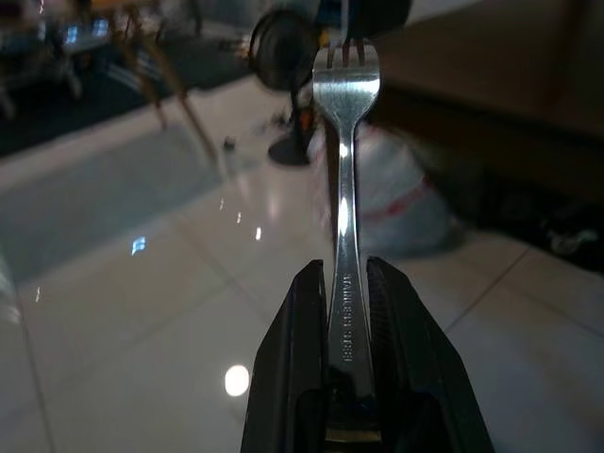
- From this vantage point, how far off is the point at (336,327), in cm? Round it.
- Approx. 9 cm.
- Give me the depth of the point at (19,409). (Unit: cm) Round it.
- Approx. 89 cm.
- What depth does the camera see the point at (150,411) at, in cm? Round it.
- Approx. 85 cm.
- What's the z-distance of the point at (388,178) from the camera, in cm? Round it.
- Approx. 106 cm.
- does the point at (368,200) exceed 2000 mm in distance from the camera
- No.
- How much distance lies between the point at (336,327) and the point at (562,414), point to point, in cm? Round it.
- Approx. 95 cm.
